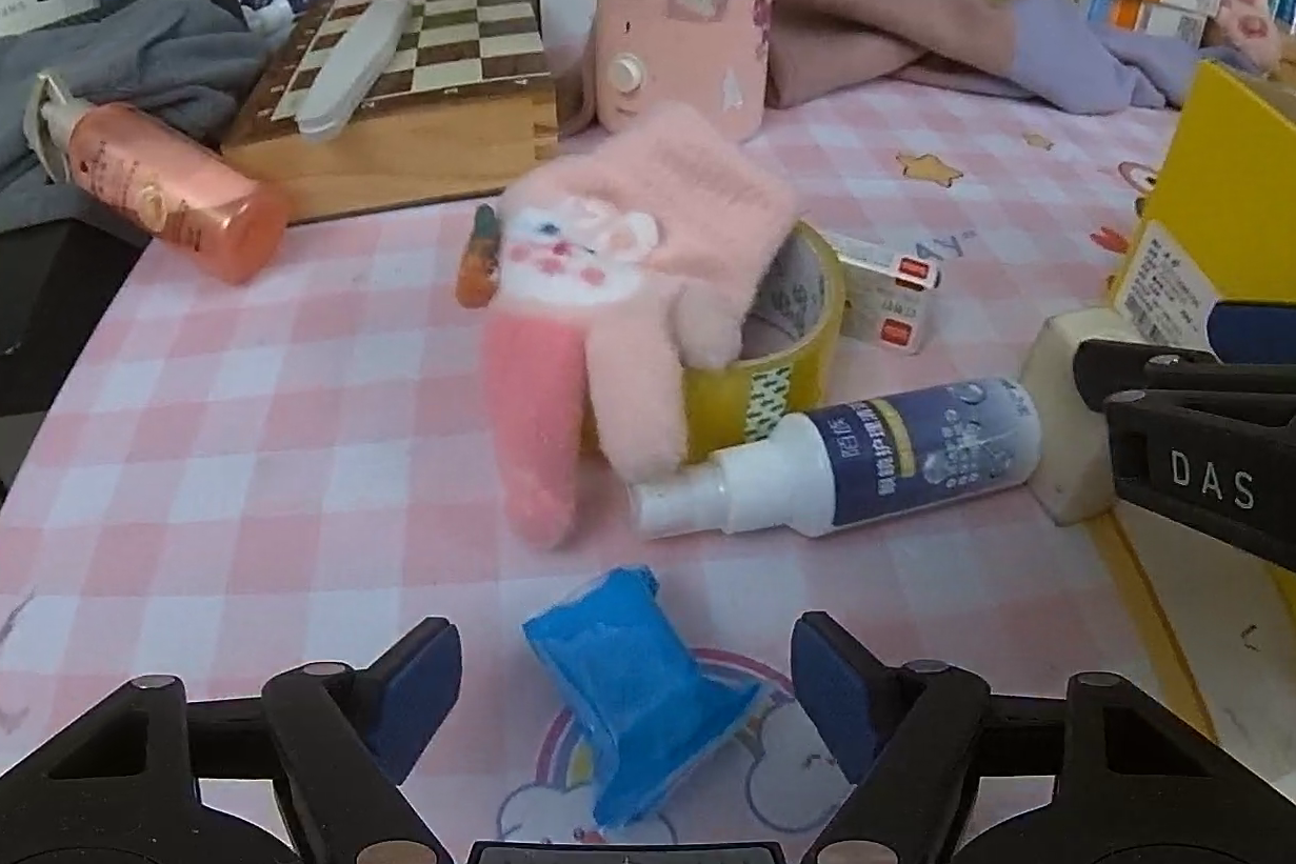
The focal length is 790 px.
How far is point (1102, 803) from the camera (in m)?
0.061
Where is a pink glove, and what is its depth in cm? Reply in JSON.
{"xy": [635, 254], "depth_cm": 20.8}
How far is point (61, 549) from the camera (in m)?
0.197
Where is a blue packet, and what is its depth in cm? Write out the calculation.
Position in the image: (646, 709)
Opposite edges: (579, 592), (687, 773)
Apparent span = √((687 - 579)² + (773 - 592)²) = 211 px
Real span ≈ 4.5 cm
Depth = focal length · real span / apparent span = 790 · 4.5 / 211 = 16.8 cm
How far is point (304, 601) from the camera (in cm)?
19.1
